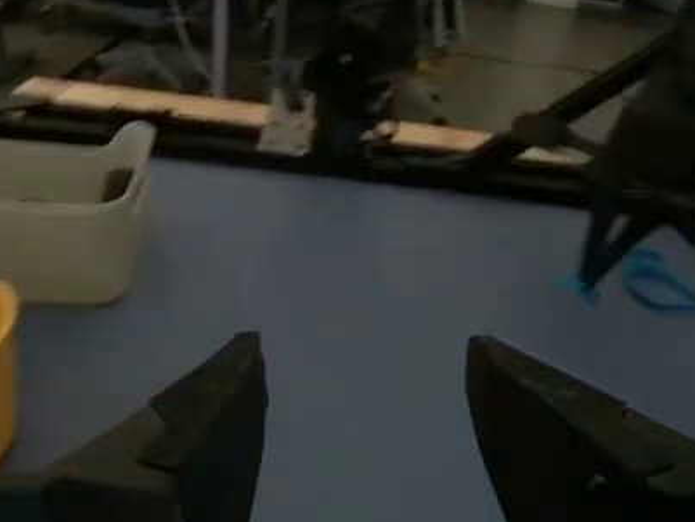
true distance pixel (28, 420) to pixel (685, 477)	32.1 centimetres
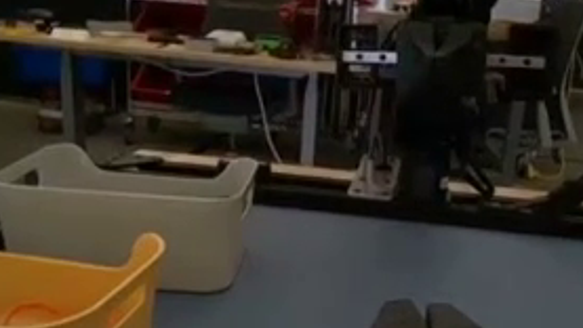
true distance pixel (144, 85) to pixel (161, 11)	40.3 centimetres
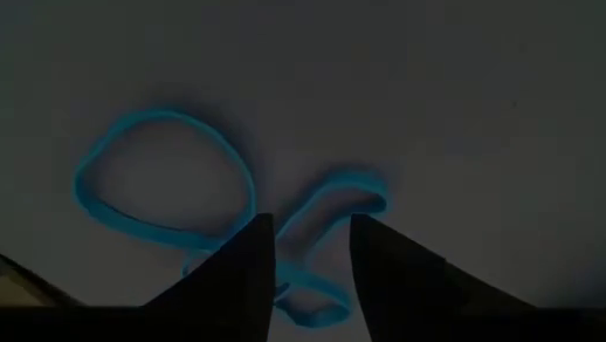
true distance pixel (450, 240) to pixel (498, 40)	7.5 centimetres
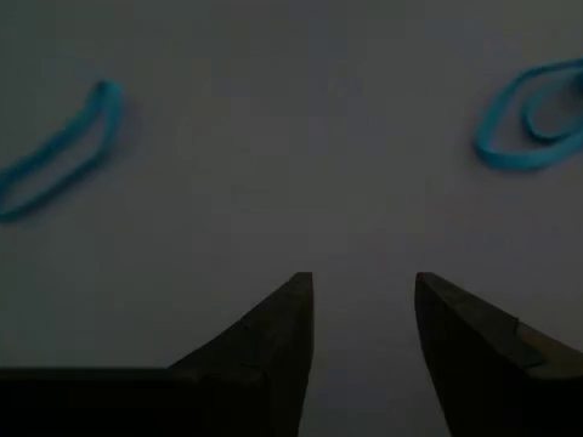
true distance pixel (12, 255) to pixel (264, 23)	16.1 centimetres
